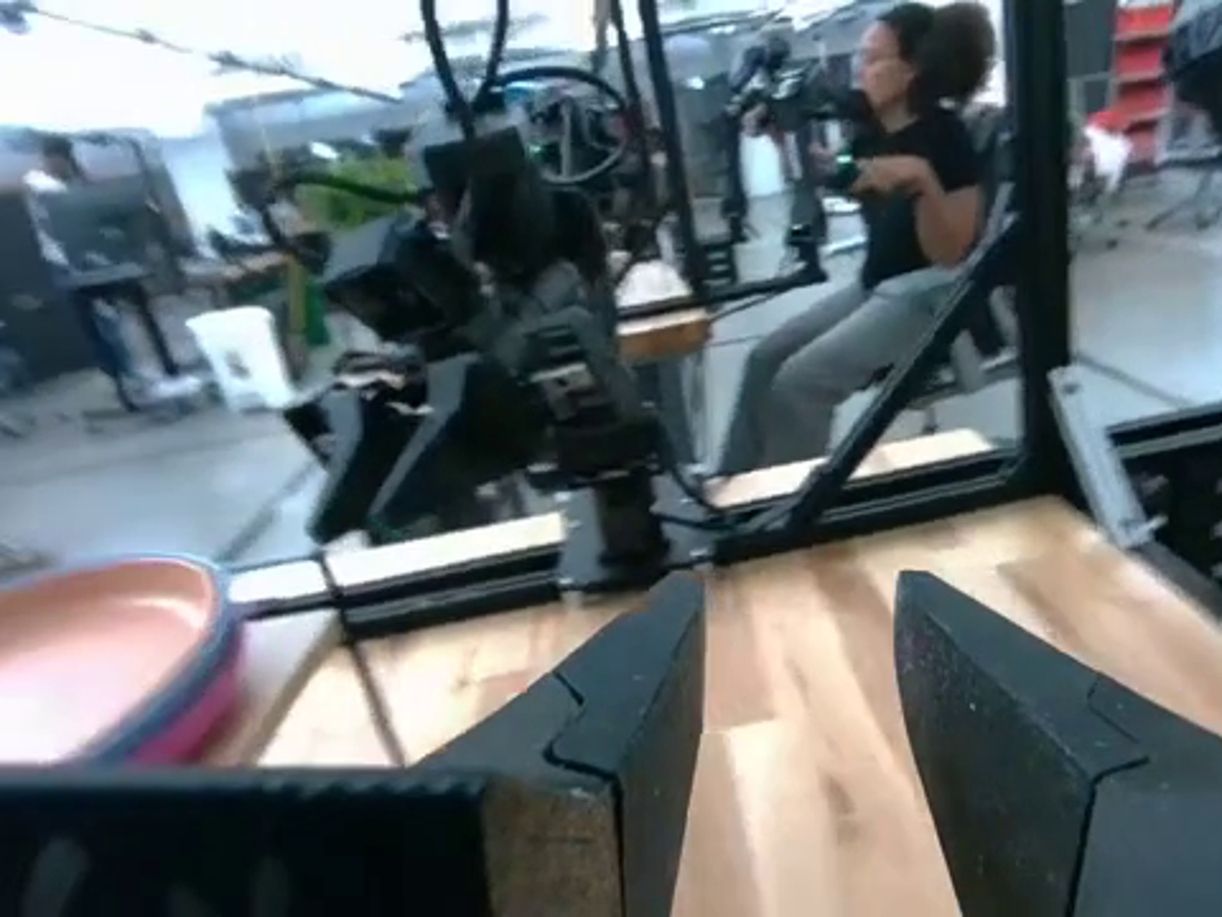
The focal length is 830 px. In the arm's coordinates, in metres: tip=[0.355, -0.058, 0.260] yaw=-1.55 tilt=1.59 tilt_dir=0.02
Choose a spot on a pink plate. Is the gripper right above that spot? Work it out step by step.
Pink plate: pixel (59, 653)
Where the gripper would land: below the picture
Error right in the picture ≈ -0.328 m
Error up in the picture ≈ 0.212 m
Picture right, in the arm's axes = (cos(yaw), sin(yaw)) = (cos(-1.55), sin(-1.55)) = (0.021, -1.000)
Picture up, in the arm's axes = (-sin(yaw), cos(yaw)) = (1.000, 0.021)
Move = error right × picture right + error up × picture up = -0.328 × (0.021, -1.000) + 0.212 × (1.000, 0.021) = (0.205, 0.332) m
Target = tip + move = (0.355, -0.058) + (0.205, 0.332) = (0.560, 0.274) m
Distance to move = √(0.205² + 0.332²) = 0.390 m
Lined up (within 0.02 m)? 0.390 ≥ 0.02, so no
